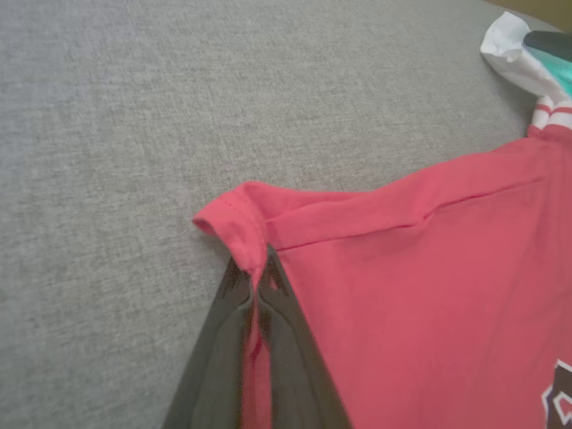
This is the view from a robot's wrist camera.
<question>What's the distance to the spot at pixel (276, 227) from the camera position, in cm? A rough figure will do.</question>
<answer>About 10cm</answer>
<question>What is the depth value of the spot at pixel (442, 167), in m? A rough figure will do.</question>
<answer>About 0.14m</answer>
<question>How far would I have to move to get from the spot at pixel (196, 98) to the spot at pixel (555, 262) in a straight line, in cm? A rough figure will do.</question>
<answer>About 19cm</answer>
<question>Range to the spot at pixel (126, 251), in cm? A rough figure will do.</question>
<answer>About 8cm</answer>
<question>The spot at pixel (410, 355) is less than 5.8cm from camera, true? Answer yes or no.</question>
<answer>No</answer>
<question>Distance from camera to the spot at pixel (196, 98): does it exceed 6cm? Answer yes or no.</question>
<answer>Yes</answer>
